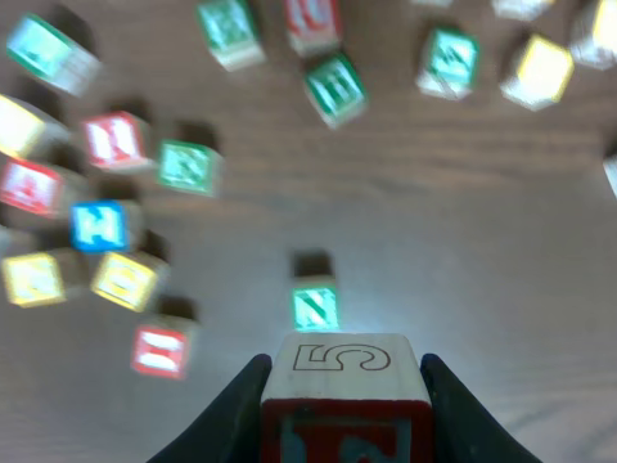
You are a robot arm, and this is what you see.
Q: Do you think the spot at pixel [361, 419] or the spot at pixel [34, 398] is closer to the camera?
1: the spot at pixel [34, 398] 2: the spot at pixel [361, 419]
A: 2
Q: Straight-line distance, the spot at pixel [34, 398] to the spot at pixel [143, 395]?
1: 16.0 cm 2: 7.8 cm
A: 2
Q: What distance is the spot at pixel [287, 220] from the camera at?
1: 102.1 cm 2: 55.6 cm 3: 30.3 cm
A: 3
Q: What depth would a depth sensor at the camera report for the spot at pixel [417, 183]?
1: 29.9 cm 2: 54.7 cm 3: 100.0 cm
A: 1
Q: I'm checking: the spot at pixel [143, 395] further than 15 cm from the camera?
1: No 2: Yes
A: 2
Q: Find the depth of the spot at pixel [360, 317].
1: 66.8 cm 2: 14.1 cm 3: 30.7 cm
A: 3
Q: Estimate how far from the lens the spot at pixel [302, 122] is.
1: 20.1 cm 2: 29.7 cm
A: 2
